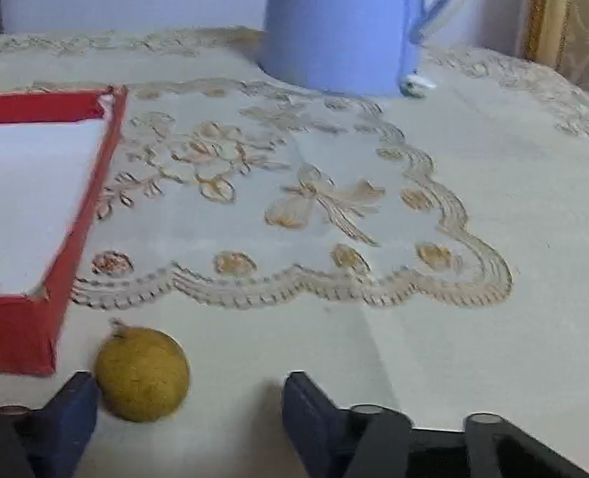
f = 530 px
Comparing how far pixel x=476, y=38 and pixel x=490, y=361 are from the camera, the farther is pixel x=476, y=38.
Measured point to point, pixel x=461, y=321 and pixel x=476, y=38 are 876 mm apart.
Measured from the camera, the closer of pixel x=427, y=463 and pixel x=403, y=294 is pixel x=427, y=463.
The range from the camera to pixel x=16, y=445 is 72 mm.
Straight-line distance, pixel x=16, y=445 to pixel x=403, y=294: 175 mm.
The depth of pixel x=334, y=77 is 447 mm.
